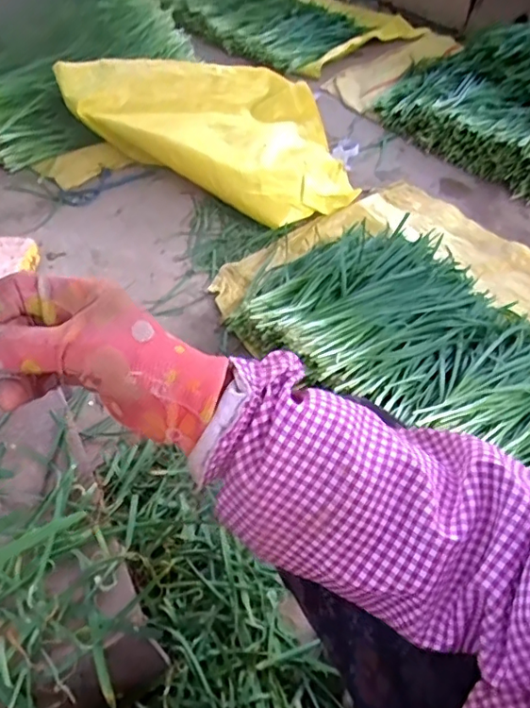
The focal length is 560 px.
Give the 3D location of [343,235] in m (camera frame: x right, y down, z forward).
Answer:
(0.147, -0.220, 1.038)

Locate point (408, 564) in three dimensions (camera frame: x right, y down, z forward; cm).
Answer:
(8.0, 11.7, 30.8)

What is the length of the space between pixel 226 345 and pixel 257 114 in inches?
25.71

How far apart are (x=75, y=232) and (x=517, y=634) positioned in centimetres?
103.2

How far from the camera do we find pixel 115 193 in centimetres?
118.4

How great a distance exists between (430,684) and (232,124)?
1.079m

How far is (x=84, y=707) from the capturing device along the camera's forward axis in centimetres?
52.4

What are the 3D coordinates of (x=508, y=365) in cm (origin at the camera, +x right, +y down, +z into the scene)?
(33.9, 1.6, 77.6)

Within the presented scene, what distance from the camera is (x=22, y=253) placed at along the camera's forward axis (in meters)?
1.005

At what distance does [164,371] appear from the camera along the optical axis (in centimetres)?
29.3

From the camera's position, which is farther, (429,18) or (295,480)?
(429,18)

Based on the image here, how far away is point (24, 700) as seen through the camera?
0.427 meters

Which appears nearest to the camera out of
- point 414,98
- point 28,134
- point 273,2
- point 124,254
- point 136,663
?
point 136,663

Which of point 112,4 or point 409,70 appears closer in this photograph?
point 112,4

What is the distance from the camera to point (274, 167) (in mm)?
1076

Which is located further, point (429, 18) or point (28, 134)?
point (429, 18)

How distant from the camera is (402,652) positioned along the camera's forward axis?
36.4cm

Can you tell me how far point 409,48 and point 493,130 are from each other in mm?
450

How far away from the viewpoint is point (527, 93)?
1.268 meters

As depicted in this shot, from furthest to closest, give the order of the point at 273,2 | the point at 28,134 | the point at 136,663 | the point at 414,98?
1. the point at 273,2
2. the point at 414,98
3. the point at 28,134
4. the point at 136,663

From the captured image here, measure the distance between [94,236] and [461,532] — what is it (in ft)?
3.141

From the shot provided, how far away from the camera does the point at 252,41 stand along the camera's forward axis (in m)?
1.494

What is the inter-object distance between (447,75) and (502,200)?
38.4 cm
